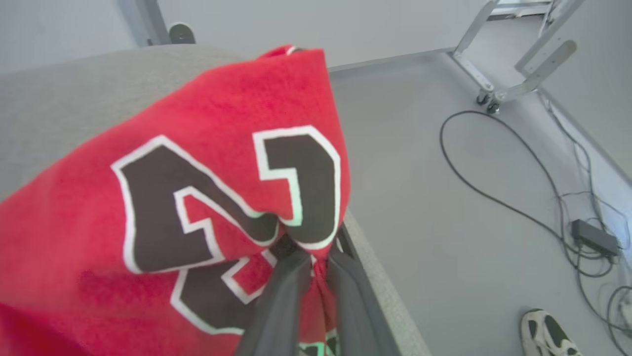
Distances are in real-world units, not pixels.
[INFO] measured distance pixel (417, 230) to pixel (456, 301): 15 centimeters
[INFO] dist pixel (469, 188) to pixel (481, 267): 18 centimeters
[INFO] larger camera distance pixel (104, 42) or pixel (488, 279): pixel (488, 279)
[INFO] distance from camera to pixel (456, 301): 46 centimeters
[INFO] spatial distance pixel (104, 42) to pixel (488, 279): 80 centimeters
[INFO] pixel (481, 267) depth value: 49 centimeters
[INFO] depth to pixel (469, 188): 57 centimeters
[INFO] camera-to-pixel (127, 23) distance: 37 centimeters
